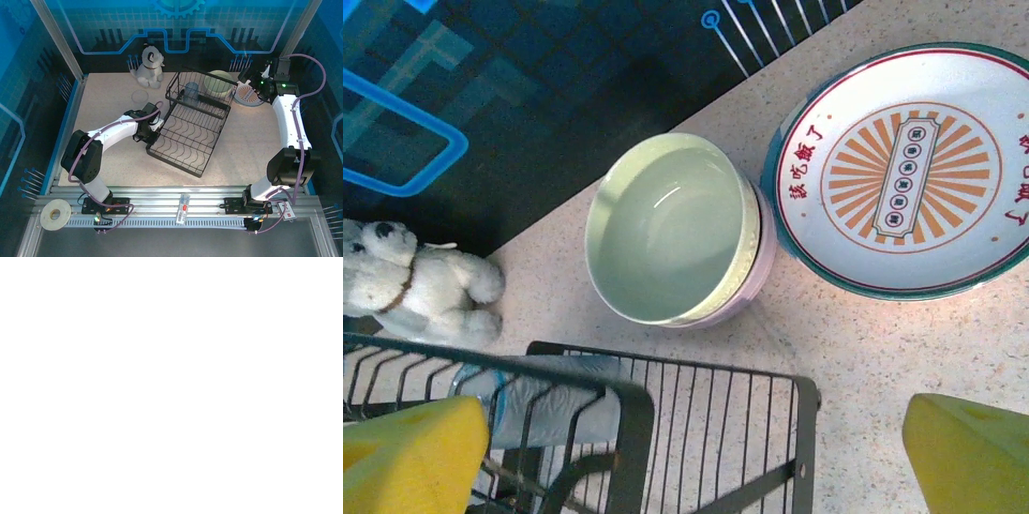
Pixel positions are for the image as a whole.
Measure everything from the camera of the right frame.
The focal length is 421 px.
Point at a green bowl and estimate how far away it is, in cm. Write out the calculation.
Location: (670, 229)
Edge pixels: (608, 171), (742, 306)
Span in the image = sqrt((742 - 608)^2 + (306 - 171)^2) = 190 px
Real span: about 16.7 cm
Depth = focal length * real span / span in the image = 421 * 16.7 / 190 = 37.0 cm
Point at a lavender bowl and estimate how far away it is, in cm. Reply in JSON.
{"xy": [756, 282], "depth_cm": 33.0}
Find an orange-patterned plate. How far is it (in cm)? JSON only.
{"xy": [906, 172], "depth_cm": 32.2}
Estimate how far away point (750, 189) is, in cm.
31.4
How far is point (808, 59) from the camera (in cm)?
41.8
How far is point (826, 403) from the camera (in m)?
0.332
